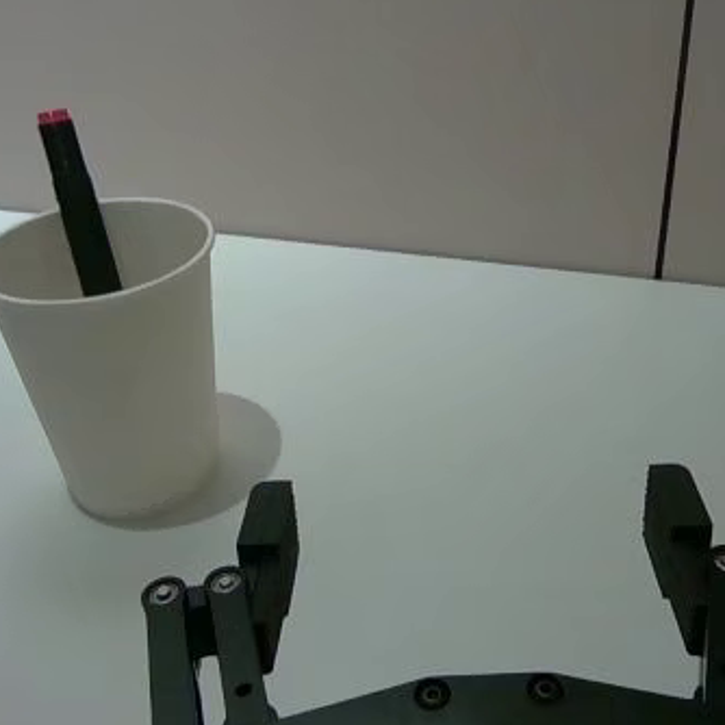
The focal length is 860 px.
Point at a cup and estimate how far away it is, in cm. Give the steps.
Pixel: (109, 357)
Endpoints: (13, 360), (212, 358)
Size in the image = sqrt((212 - 13)**2 + (360 - 358)**2) = 199 px
Physical size ~ 7.3 cm
Distance = focal length * physical size / size in the image = 860 * 7.3 / 199 = 31.5 cm
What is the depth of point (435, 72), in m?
0.500
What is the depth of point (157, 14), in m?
0.529
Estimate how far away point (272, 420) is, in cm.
41.3
